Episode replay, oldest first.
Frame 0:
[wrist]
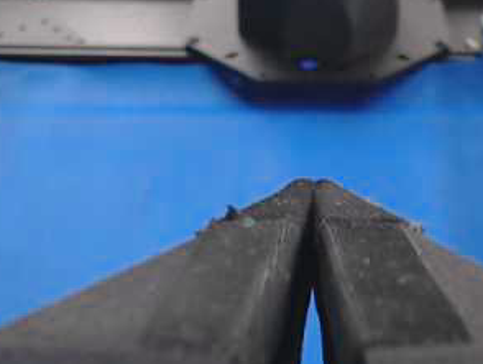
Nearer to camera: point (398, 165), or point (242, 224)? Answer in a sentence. Point (242, 224) is the nearer one.
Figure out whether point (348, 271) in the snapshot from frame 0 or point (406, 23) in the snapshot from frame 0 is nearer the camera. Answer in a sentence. I'd say point (348, 271) in the snapshot from frame 0.
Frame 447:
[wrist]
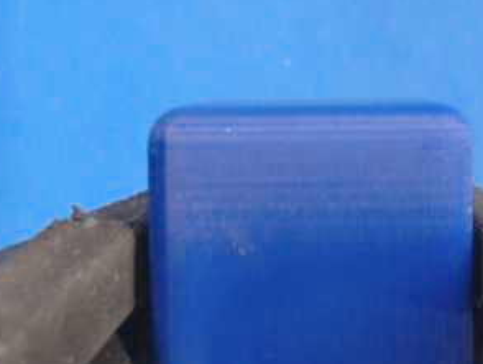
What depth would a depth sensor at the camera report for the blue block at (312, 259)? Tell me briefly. Roughly 5.2 in.
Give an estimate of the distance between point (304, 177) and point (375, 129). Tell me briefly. About 0.4 in apart.
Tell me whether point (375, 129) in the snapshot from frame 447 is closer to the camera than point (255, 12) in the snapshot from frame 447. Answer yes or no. Yes
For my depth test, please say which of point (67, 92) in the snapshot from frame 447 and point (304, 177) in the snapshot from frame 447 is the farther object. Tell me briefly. Point (67, 92) in the snapshot from frame 447, I'd say.
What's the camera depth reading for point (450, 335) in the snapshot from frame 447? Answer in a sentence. Point (450, 335) in the snapshot from frame 447 sits about 5.2 in away.
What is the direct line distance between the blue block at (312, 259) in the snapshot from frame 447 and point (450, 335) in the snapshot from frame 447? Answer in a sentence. It comes to 0.8 in.
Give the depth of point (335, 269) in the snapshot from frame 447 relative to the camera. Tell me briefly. Approximately 5.2 in.
